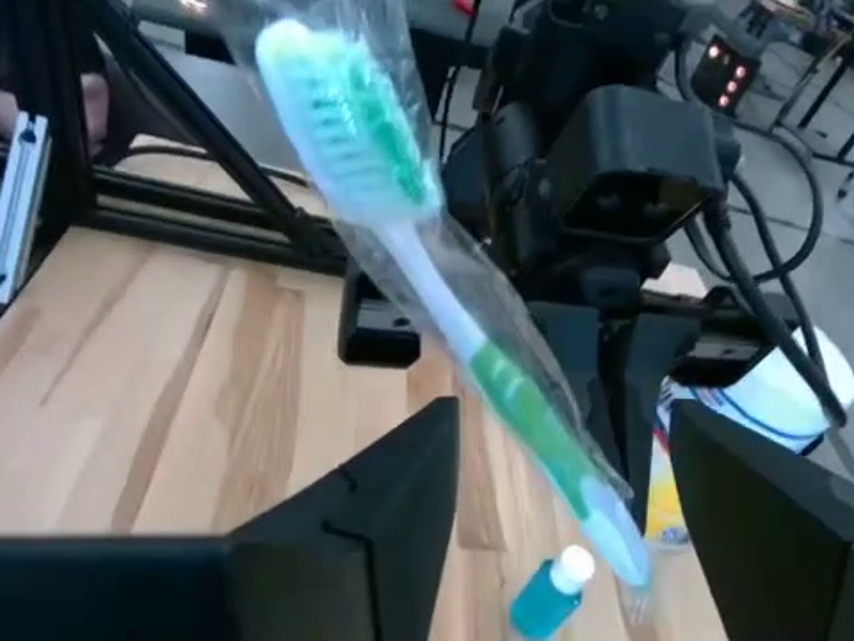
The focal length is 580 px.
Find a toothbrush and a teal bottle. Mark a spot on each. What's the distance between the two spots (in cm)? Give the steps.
Toothbrush: at (338, 107), depth ≈ 8.2 cm
Teal bottle: at (548, 602), depth ≈ 38.7 cm
Gap across the image ≈ 22.4 cm
Depth gap = 38.7 − 8.2 = 30.5 cm
Distance = √(gap across the image² + depth gap²) = √(22.4² + 30.5²) = 37.8 cm
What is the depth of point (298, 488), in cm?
43.7
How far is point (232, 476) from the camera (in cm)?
42.5
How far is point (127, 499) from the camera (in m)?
0.39
